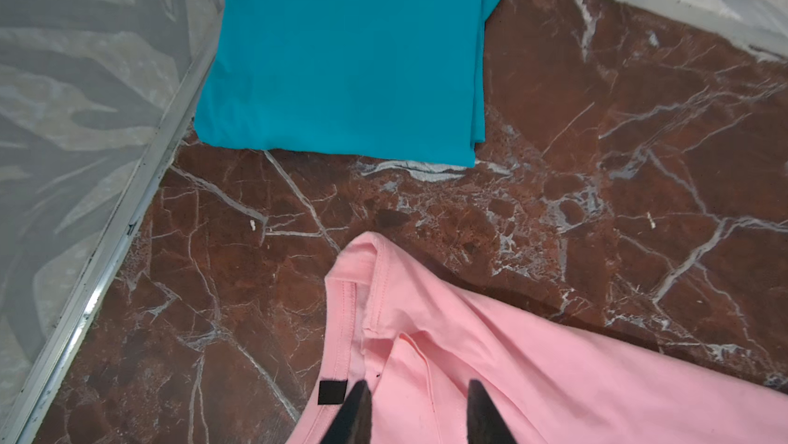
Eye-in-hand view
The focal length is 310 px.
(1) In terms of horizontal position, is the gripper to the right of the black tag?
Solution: Yes
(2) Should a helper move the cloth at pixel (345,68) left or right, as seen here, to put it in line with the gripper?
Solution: Right
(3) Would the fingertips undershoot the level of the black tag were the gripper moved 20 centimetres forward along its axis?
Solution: No
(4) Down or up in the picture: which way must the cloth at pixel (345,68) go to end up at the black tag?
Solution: Down
